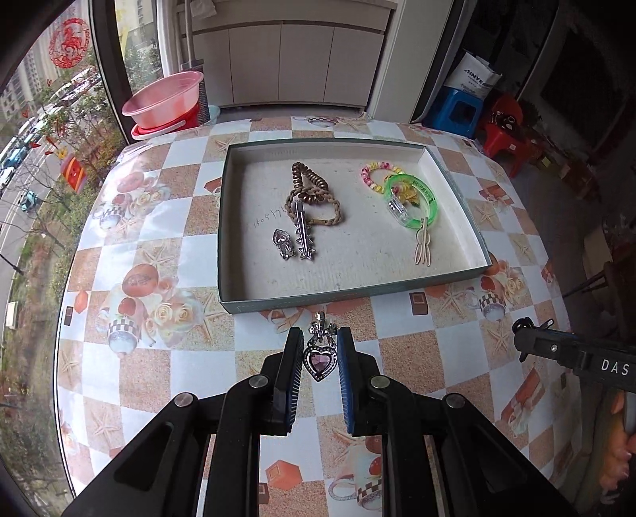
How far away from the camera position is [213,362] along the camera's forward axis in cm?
19.7

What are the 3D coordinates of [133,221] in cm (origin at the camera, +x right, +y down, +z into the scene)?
(-24.7, -6.6, 25.0)

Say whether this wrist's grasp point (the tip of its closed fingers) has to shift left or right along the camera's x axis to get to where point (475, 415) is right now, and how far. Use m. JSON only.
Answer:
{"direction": "right", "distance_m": 0.050}

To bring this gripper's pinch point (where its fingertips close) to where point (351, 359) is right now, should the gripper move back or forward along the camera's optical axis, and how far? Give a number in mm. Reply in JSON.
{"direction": "back", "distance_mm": 37}

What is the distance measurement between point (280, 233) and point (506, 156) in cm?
213.5

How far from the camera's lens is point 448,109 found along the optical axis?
121.9cm

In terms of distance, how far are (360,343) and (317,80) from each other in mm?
1556

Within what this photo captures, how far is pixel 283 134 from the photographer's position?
33.3 centimetres

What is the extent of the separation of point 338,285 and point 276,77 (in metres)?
1.497

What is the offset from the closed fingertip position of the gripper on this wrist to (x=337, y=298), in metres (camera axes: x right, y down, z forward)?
(0.016, -0.011, 0.091)

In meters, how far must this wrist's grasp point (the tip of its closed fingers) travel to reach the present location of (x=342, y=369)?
0.041

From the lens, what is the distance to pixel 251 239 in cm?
25.1

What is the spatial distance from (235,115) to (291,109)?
1.218ft

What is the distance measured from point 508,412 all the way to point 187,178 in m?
0.518

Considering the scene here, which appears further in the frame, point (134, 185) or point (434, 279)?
point (134, 185)

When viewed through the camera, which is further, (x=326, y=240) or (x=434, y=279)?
(x=326, y=240)

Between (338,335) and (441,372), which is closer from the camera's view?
(338,335)

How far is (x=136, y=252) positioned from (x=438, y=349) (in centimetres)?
35.7

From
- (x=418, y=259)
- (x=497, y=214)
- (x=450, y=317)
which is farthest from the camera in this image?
(x=497, y=214)

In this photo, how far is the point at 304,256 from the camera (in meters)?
0.245

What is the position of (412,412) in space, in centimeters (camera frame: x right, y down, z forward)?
(2.9, 4.3, 6.3)

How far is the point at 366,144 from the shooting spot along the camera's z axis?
0.308 metres

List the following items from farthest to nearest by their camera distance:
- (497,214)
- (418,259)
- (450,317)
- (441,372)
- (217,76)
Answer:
(217,76) > (497,214) > (418,259) > (450,317) > (441,372)

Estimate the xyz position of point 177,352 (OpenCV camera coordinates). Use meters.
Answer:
(-0.135, 0.076, 0.195)

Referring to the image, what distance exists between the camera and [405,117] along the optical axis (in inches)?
51.49

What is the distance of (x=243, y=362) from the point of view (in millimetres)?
201

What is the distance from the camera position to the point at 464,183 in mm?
351
